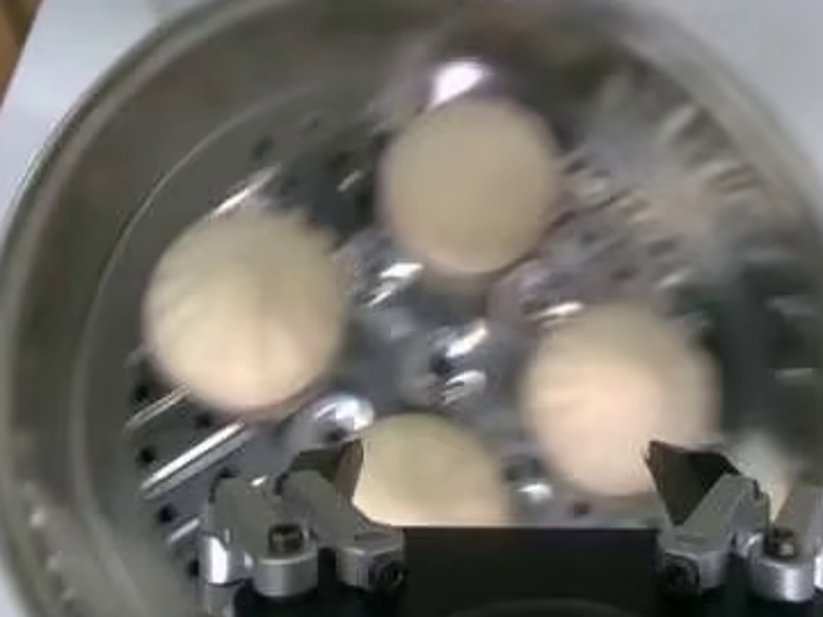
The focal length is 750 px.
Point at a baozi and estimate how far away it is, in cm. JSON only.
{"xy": [620, 391], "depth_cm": 27.3}
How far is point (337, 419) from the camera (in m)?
0.300
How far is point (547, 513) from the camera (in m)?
0.299
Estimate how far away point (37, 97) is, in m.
0.477
